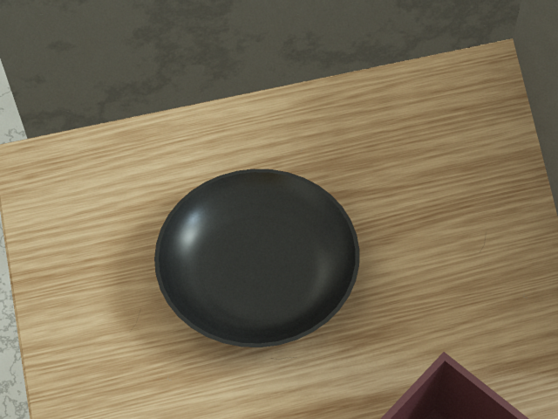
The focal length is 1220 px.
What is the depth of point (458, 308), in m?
0.852
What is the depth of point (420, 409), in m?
0.778
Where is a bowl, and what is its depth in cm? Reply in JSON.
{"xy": [256, 257], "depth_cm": 87.2}
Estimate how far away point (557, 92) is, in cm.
86.0
